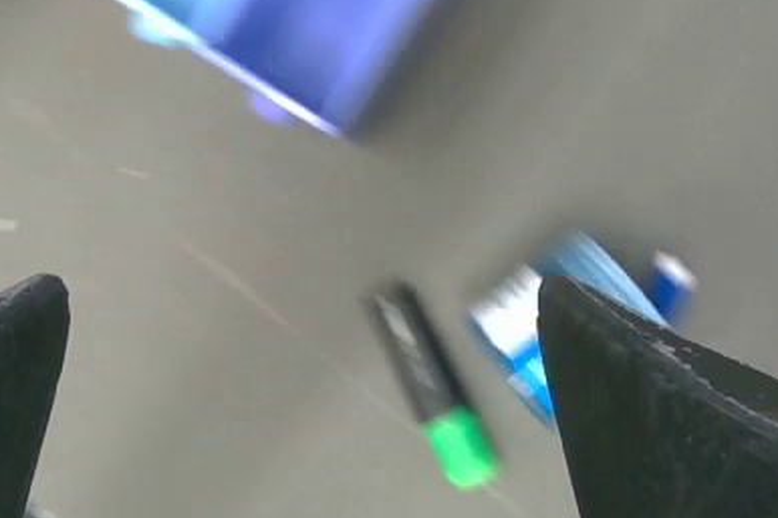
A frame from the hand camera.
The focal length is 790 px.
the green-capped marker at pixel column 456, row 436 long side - 11.1 centimeters.
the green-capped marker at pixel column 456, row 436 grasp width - 2.6 centimeters.
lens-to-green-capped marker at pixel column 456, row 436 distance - 40.1 centimeters.
